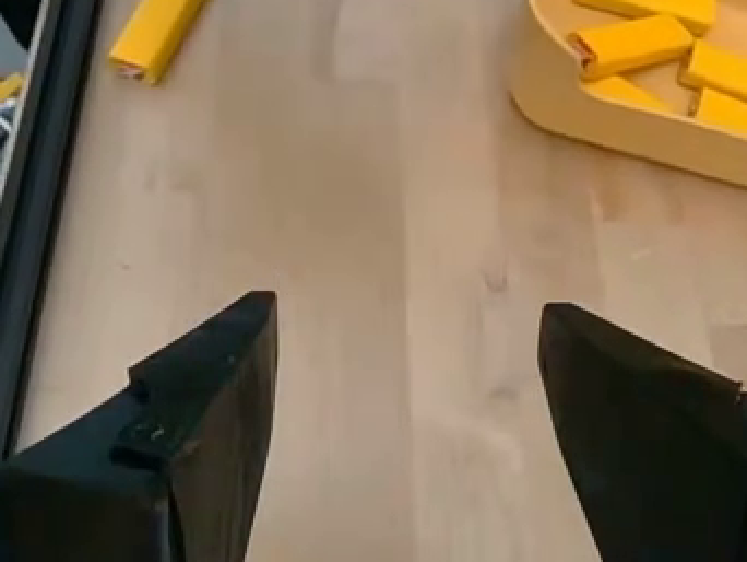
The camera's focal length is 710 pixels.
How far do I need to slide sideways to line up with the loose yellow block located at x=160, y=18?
Should be 114 mm to the left.
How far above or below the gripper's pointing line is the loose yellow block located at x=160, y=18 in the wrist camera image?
Should be 25 mm up.
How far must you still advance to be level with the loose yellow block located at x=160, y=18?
About 270 mm, forward only.
